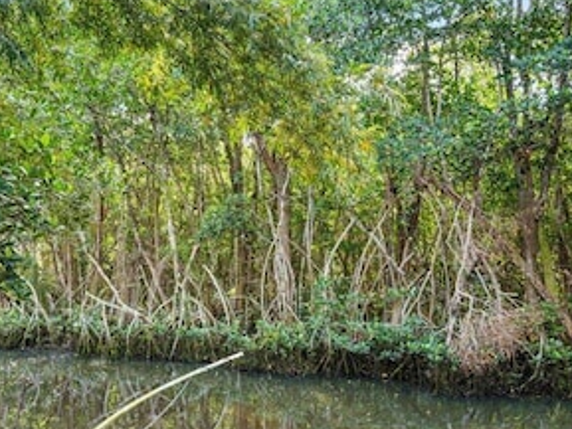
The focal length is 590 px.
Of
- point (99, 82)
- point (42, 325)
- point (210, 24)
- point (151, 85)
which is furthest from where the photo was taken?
point (42, 325)

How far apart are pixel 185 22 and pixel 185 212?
21.8 ft

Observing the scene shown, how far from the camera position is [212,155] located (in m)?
9.98

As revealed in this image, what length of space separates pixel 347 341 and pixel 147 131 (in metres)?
4.57

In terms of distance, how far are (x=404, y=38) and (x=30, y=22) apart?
4.48 metres

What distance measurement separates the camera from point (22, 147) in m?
2.90

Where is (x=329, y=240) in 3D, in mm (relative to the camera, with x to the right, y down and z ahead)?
(627, 424, 9264)

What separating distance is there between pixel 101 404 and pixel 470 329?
13.4 ft

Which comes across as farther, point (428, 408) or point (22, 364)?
point (22, 364)

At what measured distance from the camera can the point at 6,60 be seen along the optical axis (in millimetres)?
2898

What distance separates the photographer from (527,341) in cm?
660

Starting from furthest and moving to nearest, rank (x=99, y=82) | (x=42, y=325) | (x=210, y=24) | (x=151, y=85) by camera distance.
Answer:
1. (x=42, y=325)
2. (x=99, y=82)
3. (x=151, y=85)
4. (x=210, y=24)

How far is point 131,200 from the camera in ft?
32.8

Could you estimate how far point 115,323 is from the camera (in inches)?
362

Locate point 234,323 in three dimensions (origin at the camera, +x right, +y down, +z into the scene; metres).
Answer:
(-0.76, 1.57, 8.30)

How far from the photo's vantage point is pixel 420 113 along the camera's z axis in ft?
24.5

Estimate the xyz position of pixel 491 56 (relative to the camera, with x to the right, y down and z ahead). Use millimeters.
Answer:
(2107, -1627, 6682)

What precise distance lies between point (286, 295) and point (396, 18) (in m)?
3.68

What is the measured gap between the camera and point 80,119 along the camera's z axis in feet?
25.4

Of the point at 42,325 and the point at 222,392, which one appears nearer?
the point at 222,392

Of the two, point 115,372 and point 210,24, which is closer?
point 210,24

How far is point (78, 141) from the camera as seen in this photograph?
23.5ft

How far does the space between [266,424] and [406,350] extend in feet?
6.90
